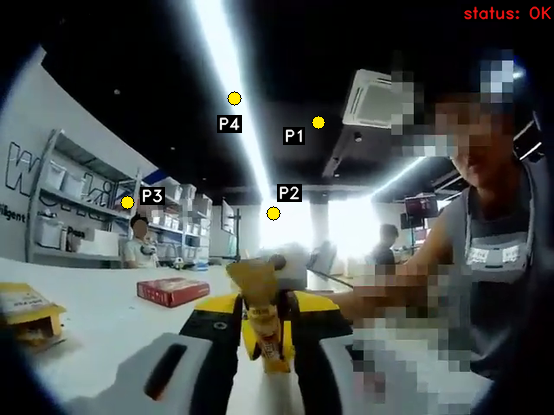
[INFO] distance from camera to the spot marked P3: 2.30 m
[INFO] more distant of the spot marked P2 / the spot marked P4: the spot marked P2
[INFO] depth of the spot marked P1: 2.51 m
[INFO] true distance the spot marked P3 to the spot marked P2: 3.93 m
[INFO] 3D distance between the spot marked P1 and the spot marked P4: 1.35 m
